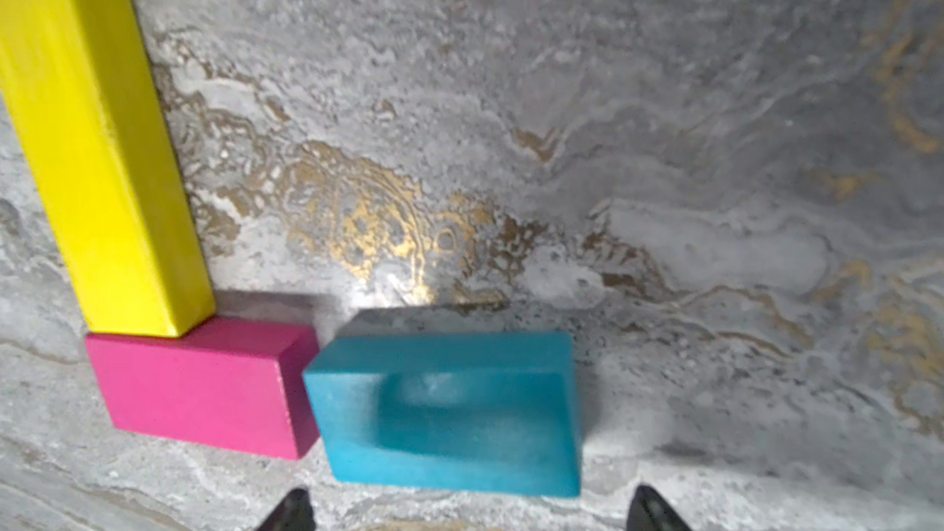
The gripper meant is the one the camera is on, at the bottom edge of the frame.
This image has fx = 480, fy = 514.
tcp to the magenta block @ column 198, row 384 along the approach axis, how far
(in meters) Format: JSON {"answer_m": 0.030}
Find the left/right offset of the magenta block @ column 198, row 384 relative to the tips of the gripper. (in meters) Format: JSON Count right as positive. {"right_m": -0.070}
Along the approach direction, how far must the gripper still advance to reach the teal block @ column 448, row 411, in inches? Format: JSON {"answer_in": 0.5}
